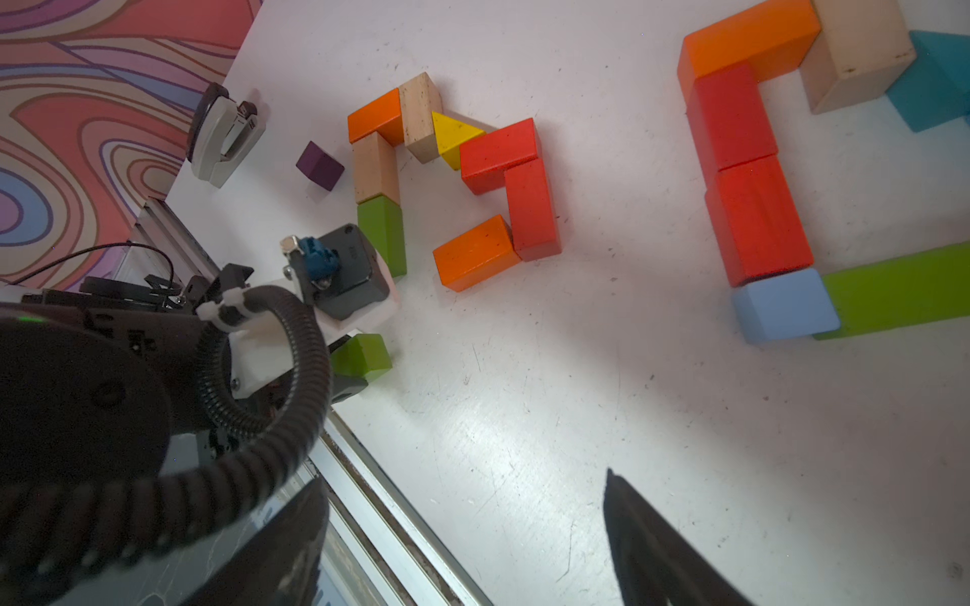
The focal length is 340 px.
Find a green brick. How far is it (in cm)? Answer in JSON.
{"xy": [379, 213], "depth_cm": 29.6}
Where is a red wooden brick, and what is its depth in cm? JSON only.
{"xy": [759, 232], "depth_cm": 18.5}
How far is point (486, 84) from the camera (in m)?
0.310
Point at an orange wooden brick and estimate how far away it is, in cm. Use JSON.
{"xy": [476, 255], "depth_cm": 25.3}
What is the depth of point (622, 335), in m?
0.231
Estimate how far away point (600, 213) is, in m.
0.250
